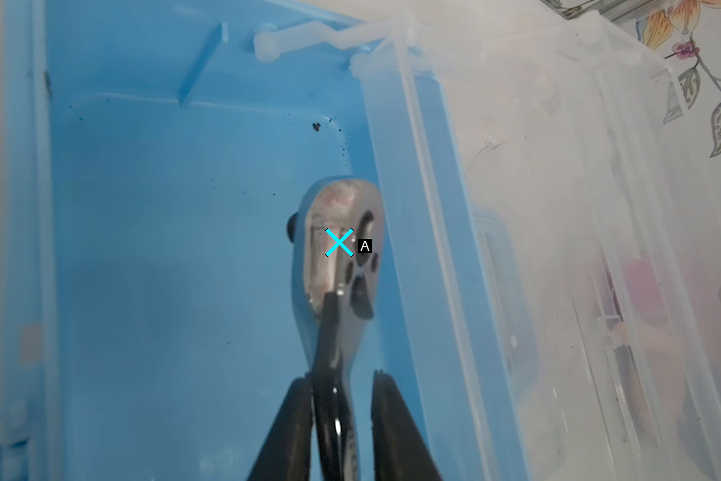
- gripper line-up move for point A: Left 0.0 cm / up 3.5 cm.
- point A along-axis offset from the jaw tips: 1.5 cm.
